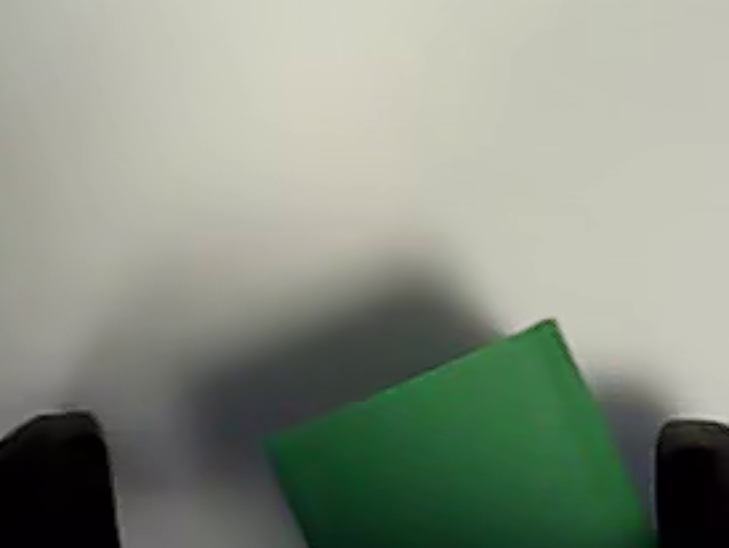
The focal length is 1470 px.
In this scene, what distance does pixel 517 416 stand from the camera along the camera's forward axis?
10.9 centimetres

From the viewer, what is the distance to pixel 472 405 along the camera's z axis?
109 millimetres

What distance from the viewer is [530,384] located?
110 millimetres

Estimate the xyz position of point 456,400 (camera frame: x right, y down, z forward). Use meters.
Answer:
(0.007, 0.009, 0.109)

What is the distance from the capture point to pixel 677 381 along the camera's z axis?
0.415 ft

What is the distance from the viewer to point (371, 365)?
126 millimetres

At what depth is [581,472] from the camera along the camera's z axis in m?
0.11

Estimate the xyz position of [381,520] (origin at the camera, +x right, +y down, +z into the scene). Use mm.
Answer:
(1, 18, 108)

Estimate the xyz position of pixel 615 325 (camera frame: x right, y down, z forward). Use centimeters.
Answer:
(2.2, 0.5, 12.7)

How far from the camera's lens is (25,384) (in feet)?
0.41

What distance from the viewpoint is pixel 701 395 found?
126 millimetres

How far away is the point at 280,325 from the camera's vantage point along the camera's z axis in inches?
4.98
